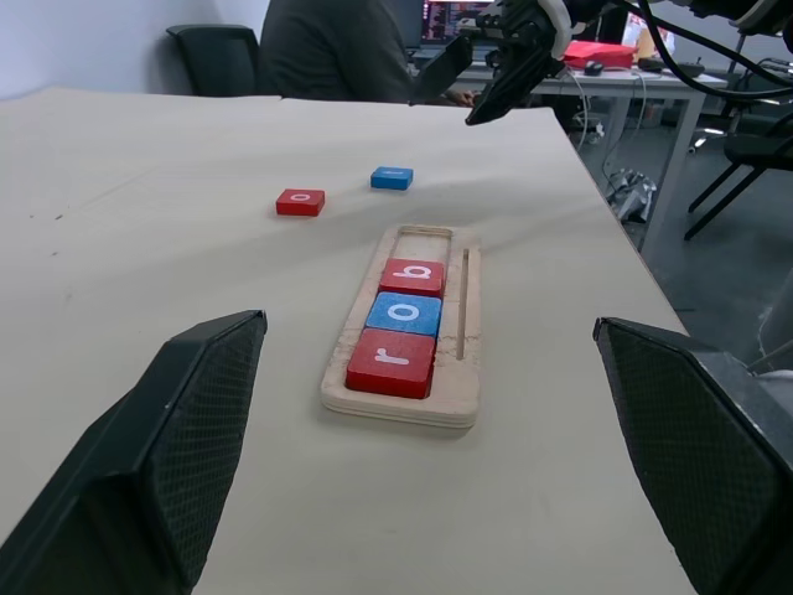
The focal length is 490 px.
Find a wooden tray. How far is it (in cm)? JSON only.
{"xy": [450, 405], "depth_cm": 17.0}
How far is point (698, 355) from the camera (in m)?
0.072
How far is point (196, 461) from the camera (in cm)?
6.8
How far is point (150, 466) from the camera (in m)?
0.058
